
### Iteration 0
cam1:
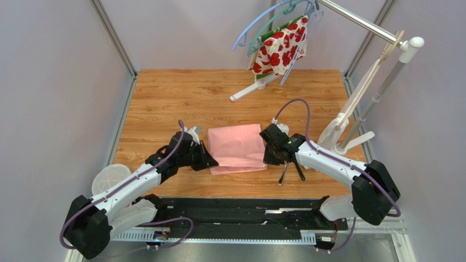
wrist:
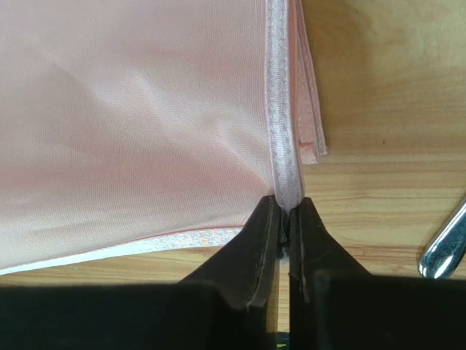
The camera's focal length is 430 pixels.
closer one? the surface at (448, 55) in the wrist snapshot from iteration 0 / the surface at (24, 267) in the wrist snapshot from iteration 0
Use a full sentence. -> Between the surface at (448, 55) in the wrist snapshot from iteration 0 and the surface at (24, 267) in the wrist snapshot from iteration 0, the lens is nearest to the surface at (448, 55) in the wrist snapshot from iteration 0.
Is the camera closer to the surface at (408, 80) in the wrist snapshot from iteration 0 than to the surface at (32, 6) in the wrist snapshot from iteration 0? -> Yes

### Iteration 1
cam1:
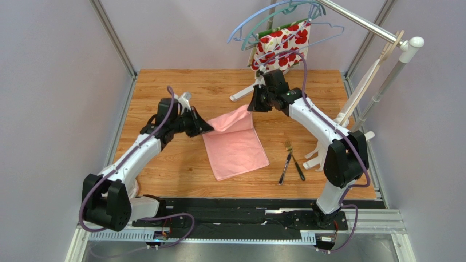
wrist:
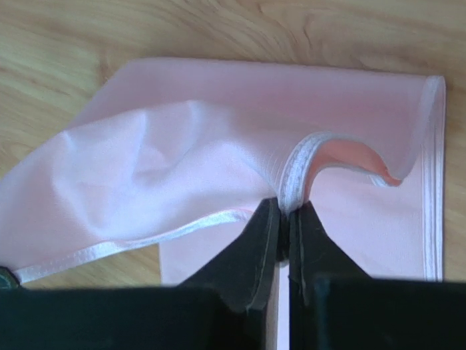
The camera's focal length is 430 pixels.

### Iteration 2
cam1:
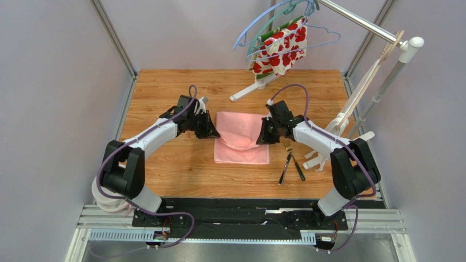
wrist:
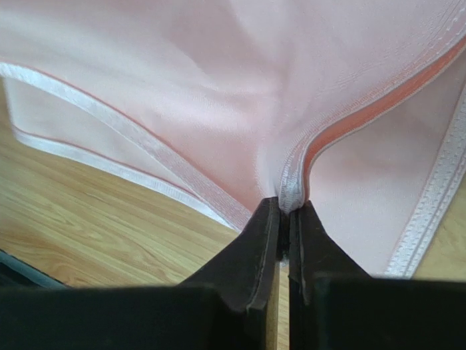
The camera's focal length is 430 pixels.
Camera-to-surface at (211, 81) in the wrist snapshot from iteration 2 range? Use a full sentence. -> The image puts the surface at (211, 81) in the wrist snapshot from iteration 2 at a depth of 191 millimetres.
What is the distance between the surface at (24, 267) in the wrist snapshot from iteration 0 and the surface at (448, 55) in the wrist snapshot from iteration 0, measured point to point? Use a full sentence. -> Between the surface at (24, 267) in the wrist snapshot from iteration 0 and the surface at (448, 55) in the wrist snapshot from iteration 0, the distance is 275 millimetres.
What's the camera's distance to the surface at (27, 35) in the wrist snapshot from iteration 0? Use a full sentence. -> The image puts the surface at (27, 35) in the wrist snapshot from iteration 0 at a depth of 207 millimetres.
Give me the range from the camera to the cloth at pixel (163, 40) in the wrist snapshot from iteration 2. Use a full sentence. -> From the lens, the cloth at pixel (163, 40) in the wrist snapshot from iteration 2 is about 192 millimetres away.
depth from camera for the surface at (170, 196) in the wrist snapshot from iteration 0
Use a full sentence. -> The z-distance from the camera to the surface at (170, 196) in the wrist snapshot from iteration 0 is 221 millimetres.
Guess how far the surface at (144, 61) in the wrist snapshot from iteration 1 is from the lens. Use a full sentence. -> The surface at (144, 61) in the wrist snapshot from iteration 1 is at a depth of 374 millimetres.
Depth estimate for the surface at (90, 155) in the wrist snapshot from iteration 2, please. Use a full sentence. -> From the lens, the surface at (90, 155) in the wrist snapshot from iteration 2 is about 274 millimetres away.
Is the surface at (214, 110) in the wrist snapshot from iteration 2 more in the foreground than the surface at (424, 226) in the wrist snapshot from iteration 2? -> No
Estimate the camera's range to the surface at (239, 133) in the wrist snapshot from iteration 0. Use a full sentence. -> Relative to the camera, the surface at (239, 133) in the wrist snapshot from iteration 0 sits at a depth of 192 millimetres.
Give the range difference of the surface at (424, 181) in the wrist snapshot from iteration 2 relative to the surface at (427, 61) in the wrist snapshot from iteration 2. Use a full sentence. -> The extra depth of the surface at (424, 181) in the wrist snapshot from iteration 2 over the surface at (427, 61) in the wrist snapshot from iteration 2 is 23 millimetres.
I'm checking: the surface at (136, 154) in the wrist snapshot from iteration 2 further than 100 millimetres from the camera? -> Yes
